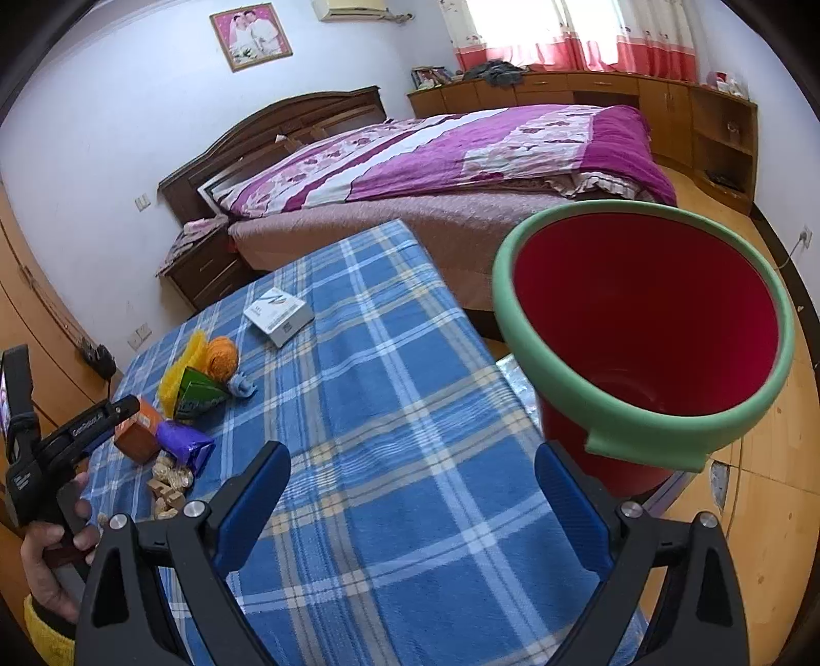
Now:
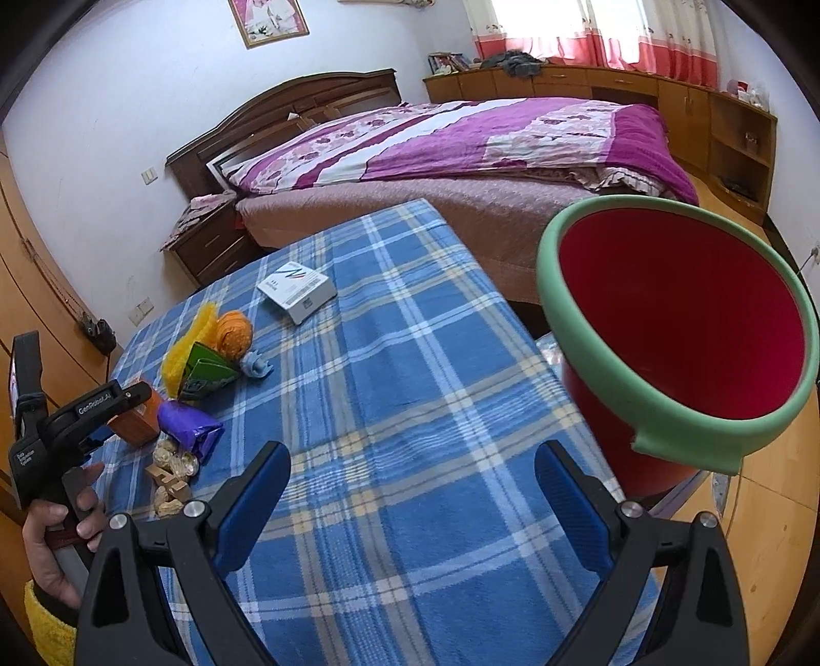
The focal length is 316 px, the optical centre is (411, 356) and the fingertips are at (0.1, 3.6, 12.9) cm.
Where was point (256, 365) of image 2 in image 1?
[242, 386]
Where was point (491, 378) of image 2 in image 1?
[447, 389]
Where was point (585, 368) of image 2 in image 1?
[534, 375]
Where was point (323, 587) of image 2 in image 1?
[297, 581]
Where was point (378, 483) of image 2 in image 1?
[344, 487]
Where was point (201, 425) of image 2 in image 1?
[195, 441]
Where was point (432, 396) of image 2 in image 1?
[393, 408]
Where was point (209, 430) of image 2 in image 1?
[201, 445]
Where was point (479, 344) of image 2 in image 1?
[437, 358]
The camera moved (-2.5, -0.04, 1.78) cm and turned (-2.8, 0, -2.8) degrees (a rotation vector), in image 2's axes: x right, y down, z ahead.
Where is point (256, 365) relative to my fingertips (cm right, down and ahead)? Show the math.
Match in image 1: (242, 386)
Lens distortion: too large to triangulate
Estimated depth ~ 22.7 cm
Right of the camera ~ -12.2 cm
Down from the camera ~ 0.7 cm
Offset = (right, down, depth) - fingertips = (-12.2, 0.7, 22.7) - (0.1, 3.6, 12.9) = (-12.3, -2.9, 9.8) cm
Between the fingers? no
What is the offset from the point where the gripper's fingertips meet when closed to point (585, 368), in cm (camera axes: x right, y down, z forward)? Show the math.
Match in image 1: (534, 375)
Lens distortion: too large to triangulate
Estimated depth ~ 15.3 cm
Right of the camera ~ 9.5 cm
Down from the camera ~ 0.6 cm
Offset = (right, down, depth) - fingertips = (9.5, 0.6, 15.3) - (0.1, 3.6, 12.9) = (9.4, -3.0, 2.4) cm
Between the fingers? no
